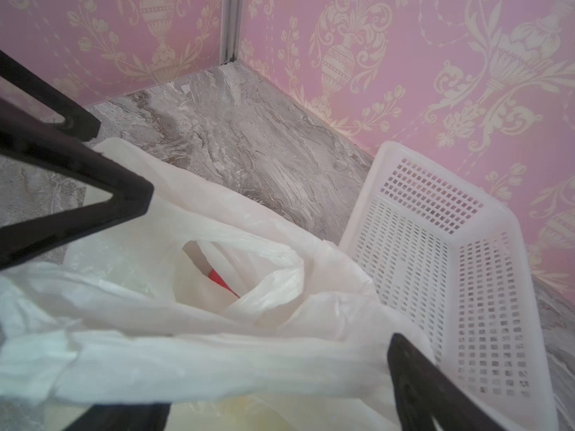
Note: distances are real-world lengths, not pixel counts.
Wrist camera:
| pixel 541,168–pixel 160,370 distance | 25 inches. |
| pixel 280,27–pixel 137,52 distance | 13 inches. |
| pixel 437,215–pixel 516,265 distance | 6 inches. |
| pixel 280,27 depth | 23 inches. |
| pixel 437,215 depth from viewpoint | 19 inches. |
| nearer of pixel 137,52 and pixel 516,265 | Pixel 516,265. |
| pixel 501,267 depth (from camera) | 15 inches. |
